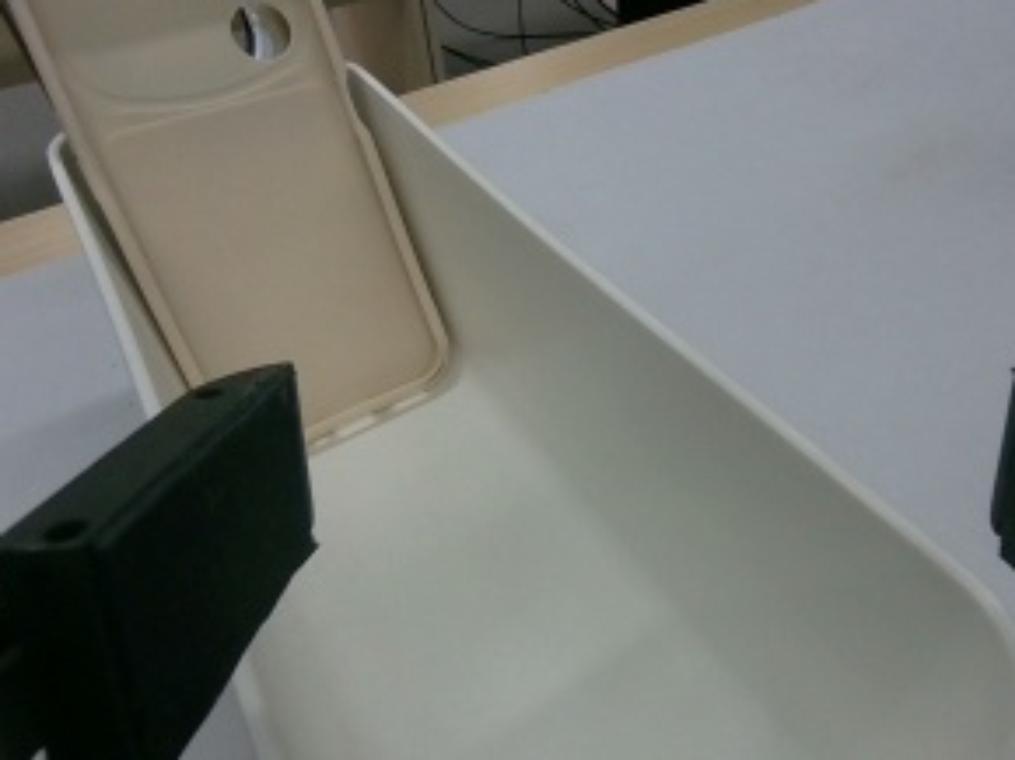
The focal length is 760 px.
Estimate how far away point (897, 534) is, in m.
0.120
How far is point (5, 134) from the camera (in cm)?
190.6
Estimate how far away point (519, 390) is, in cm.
23.8
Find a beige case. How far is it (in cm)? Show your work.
Location: (166, 12)
Edges: (101, 207), (346, 102)
Size in the image = √((346 − 101)² + (207 − 102)²) = 267 px
Actual size ≈ 8.0 cm
Distance = focal length × actual size ÷ size in the image = 760 × 8.0 ÷ 267 = 22.8 cm
